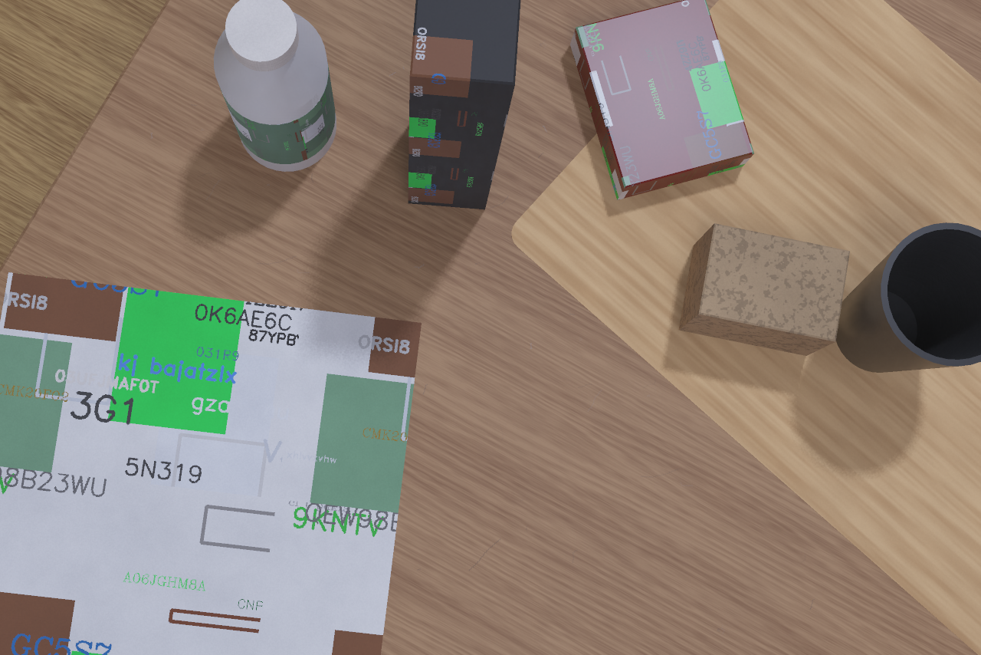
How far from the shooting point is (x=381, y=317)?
74.9 centimetres

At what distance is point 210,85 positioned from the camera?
0.762 m

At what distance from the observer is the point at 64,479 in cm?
72.7

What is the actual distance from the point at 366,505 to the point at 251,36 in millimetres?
244

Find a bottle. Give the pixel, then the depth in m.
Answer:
(276,84), 0.643 m

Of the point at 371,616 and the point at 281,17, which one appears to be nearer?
the point at 281,17

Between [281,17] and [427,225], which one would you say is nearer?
[281,17]

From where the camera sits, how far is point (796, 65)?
782mm

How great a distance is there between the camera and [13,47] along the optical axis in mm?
1426

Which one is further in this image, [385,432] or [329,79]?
[385,432]

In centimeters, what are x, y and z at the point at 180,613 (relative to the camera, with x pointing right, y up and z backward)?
(-15.2, -14.0, -72.1)

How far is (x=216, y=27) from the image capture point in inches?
30.18

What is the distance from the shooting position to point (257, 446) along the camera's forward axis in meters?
0.735

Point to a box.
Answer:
(764, 290)

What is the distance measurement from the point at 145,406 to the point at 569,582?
23.0cm

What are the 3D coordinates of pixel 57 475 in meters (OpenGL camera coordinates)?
(-0.215, -0.073, -0.727)

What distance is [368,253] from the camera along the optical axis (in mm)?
753

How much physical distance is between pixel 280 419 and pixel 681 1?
29.6 centimetres

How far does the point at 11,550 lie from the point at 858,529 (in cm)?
42.4
